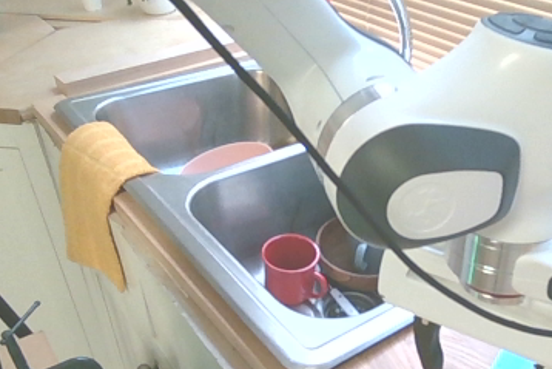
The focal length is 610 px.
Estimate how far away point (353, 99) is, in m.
0.361
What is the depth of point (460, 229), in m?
0.357
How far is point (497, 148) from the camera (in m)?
0.338
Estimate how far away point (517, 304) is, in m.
0.457
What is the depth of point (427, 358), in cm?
55.4
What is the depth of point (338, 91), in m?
0.379
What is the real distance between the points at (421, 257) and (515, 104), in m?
0.170
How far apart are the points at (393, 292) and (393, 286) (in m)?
0.007
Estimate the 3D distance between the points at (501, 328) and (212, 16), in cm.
30.7
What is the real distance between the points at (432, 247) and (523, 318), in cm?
8.6
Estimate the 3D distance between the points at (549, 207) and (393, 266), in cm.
15.2
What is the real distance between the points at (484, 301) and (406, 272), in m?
0.068
